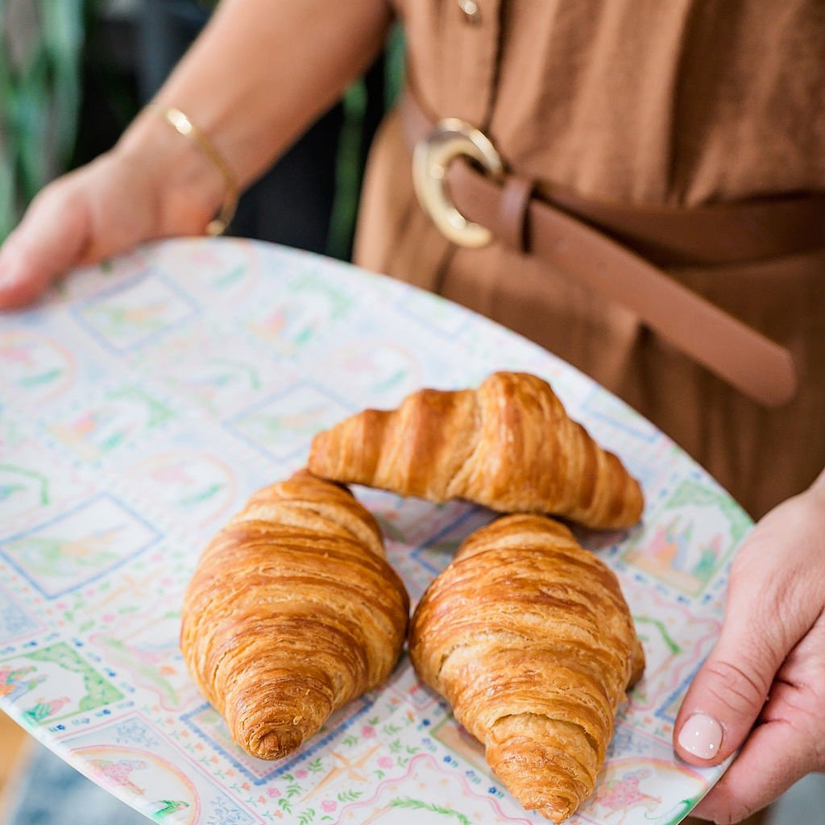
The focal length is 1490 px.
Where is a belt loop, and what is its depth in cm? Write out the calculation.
Pixel: (515, 213)
Edges: (515, 249), (516, 175)
Span in pixels = √((516 − 515)² + (249 − 175)²) = 74 px
True span ≈ 3.4 cm
Depth = focal length × true span / span in pixels = 1490 × 3.4 / 74 = 68.5 cm
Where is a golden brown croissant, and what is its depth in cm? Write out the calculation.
Pixel: (484, 453)
Edges: (318, 434), (638, 483)
Span in pixels = √((638 − 318)² + (483 − 434)²) = 324 px
True span ≈ 13.0 cm
Depth = focal length × true span / span in pixels = 1490 × 13.0 / 324 = 59.8 cm
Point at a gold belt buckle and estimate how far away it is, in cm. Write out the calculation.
Pixel: (436, 173)
Edges: (449, 117), (455, 242)
Span in pixels = √((455 − 449)² + (242 − 117)²) = 125 px
True span ≈ 5.9 cm
Depth = focal length × true span / span in pixels = 1490 × 5.9 / 125 = 70.3 cm
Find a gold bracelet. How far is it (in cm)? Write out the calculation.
Pixel: (216, 161)
Edges: (173, 106), (233, 217)
Span in pixels = √((233 − 173)² + (217 − 106)²) = 126 px
True span ≈ 6.5 cm
Depth = focal length × true span / span in pixels = 1490 × 6.5 / 126 = 76.9 cm
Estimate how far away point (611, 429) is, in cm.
65.4
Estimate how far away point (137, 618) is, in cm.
57.9
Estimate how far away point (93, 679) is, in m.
0.548
